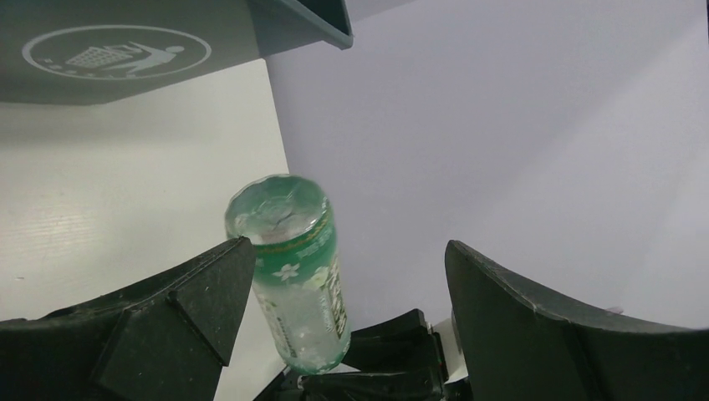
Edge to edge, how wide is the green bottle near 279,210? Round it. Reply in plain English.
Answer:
The breadth of the green bottle near 279,210 is about 2 inches.
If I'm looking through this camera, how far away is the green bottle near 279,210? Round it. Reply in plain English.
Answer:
The camera is separated from the green bottle near 279,210 by 8 inches.
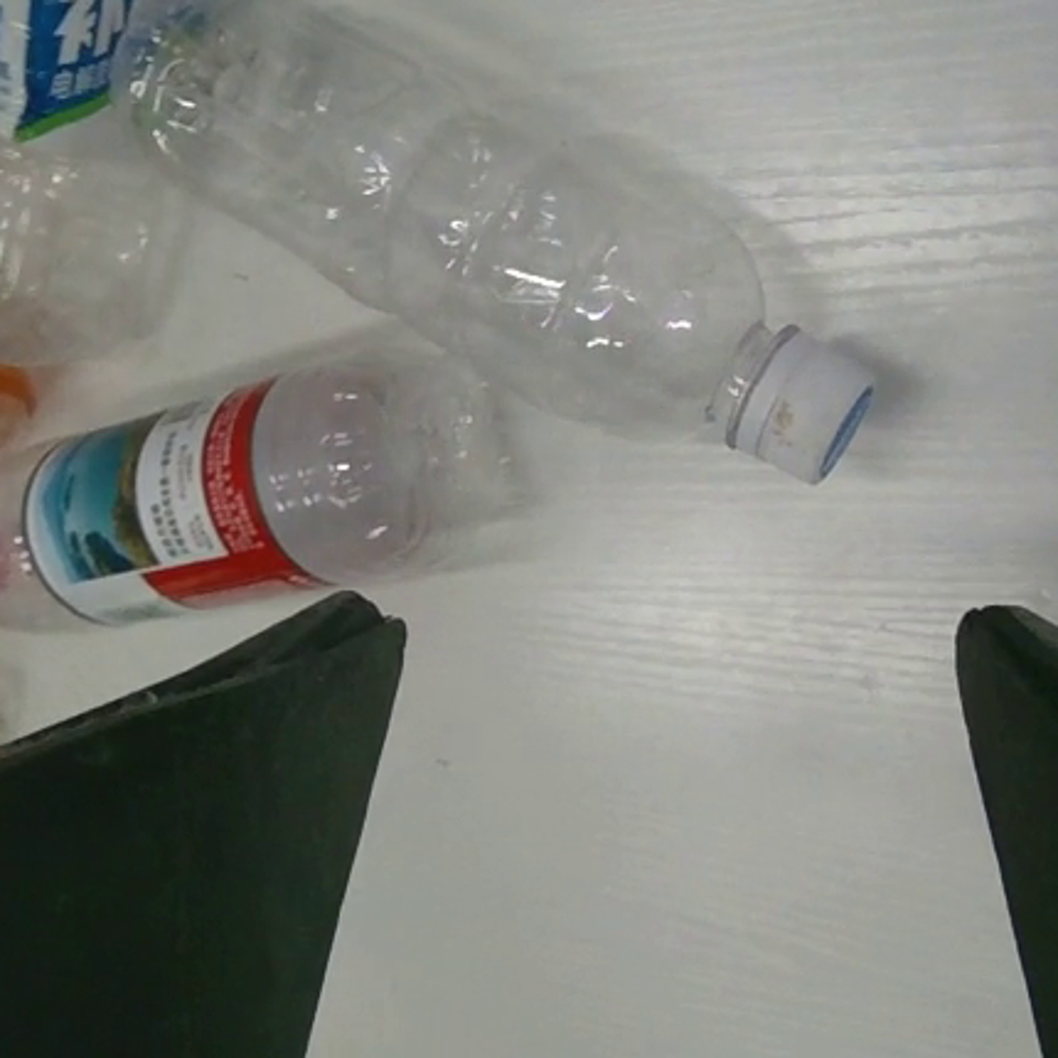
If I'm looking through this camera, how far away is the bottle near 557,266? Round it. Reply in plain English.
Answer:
The camera is separated from the bottle near 557,266 by 11 inches.
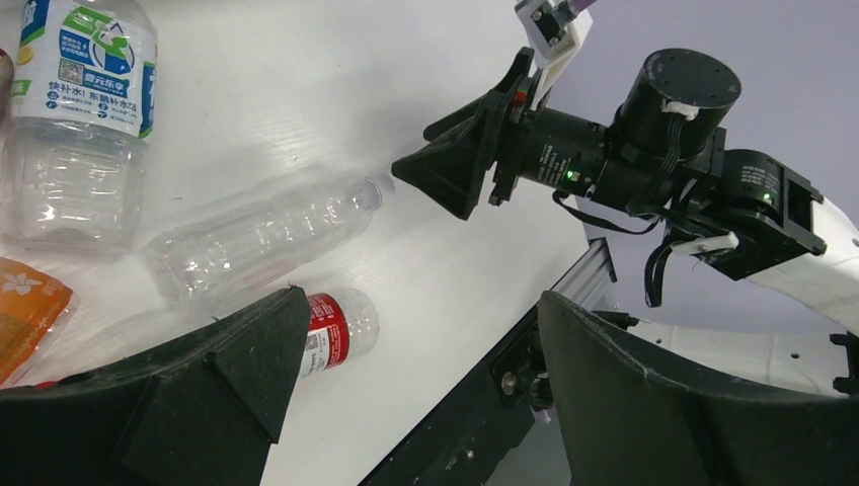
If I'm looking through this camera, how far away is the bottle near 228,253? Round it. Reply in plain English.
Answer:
The camera is separated from the bottle near 228,253 by 14 inches.
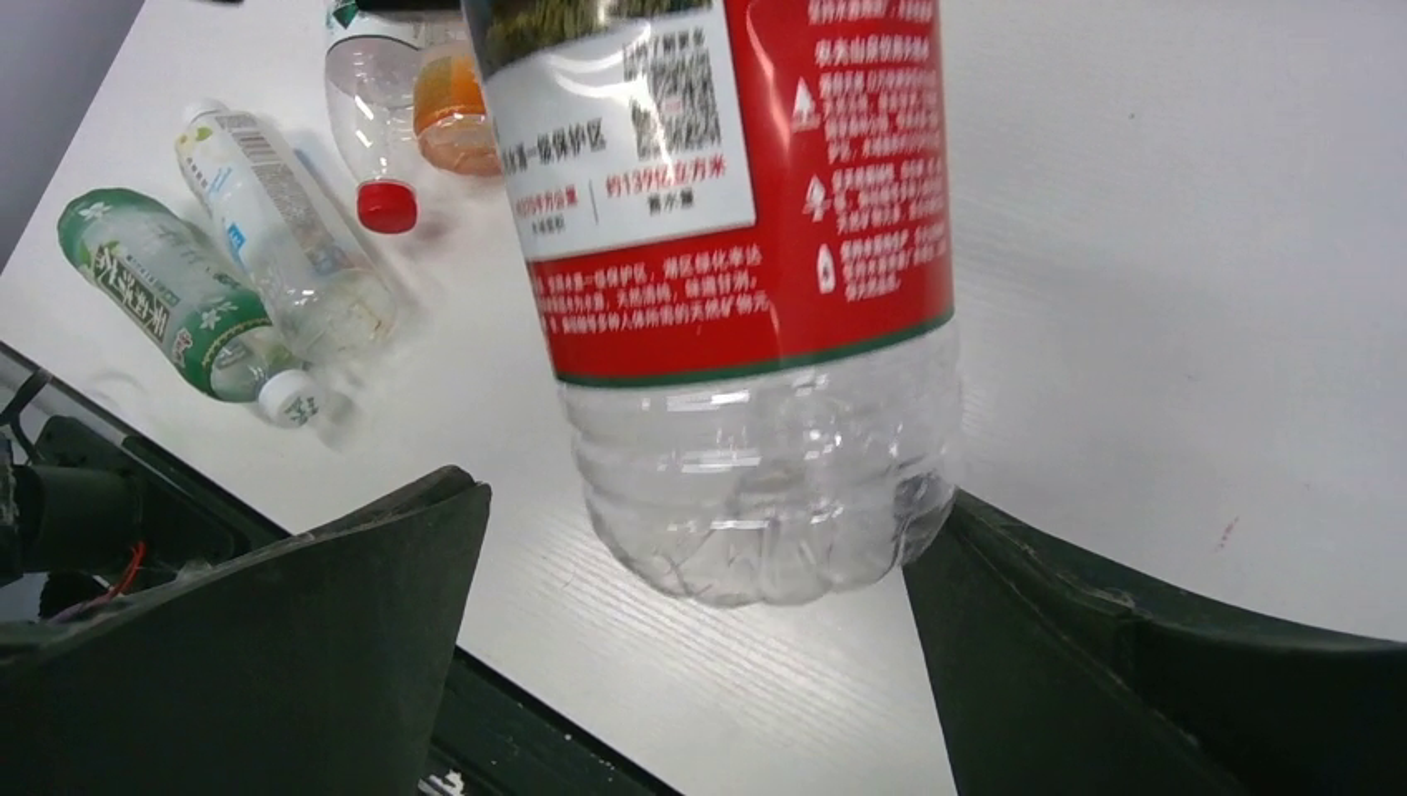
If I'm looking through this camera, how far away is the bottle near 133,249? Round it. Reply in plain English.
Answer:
The camera is separated from the bottle near 133,249 by 17 inches.
